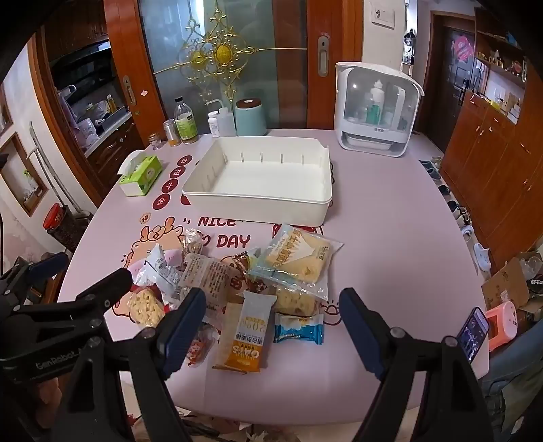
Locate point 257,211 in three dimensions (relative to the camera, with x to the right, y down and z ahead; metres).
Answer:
(-0.029, -0.046, 0.421)

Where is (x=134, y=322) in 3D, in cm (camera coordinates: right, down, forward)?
(-27.8, 17.8, 32.5)

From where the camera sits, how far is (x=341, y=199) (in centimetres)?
48.8

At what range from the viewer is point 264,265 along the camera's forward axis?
34.1 cm

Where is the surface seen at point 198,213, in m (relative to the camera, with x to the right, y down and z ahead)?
(-0.174, -0.049, 0.466)

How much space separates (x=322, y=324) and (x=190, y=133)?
76.9 cm

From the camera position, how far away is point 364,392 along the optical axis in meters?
0.24

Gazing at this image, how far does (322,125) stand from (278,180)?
1.293 feet

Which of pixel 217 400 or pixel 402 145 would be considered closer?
pixel 217 400

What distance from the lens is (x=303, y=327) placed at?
298mm

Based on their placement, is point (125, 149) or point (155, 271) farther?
point (125, 149)

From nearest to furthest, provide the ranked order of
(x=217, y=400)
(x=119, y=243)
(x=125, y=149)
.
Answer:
(x=217, y=400) → (x=119, y=243) → (x=125, y=149)

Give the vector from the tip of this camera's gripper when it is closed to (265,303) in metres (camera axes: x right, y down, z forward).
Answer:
(-0.012, 0.070, 0.177)

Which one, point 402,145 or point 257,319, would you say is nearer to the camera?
point 257,319

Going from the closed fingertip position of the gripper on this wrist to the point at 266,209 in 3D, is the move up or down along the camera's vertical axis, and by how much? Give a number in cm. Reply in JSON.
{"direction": "up", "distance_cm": 8.4}

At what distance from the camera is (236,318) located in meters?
0.31

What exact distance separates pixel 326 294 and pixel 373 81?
24.30 inches

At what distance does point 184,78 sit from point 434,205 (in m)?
0.98

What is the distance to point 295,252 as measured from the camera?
35.9 centimetres

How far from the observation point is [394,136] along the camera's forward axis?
520mm

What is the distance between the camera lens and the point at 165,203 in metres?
0.52

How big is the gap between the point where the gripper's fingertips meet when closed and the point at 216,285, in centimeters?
21.6

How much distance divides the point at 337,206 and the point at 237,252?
0.835 feet

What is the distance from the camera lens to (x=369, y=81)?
0.45m

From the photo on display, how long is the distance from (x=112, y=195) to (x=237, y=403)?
746 mm

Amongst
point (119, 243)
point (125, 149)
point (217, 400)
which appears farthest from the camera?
point (125, 149)

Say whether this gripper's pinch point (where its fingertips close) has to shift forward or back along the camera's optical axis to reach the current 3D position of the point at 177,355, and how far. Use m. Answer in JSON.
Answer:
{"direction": "back", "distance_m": 0.057}
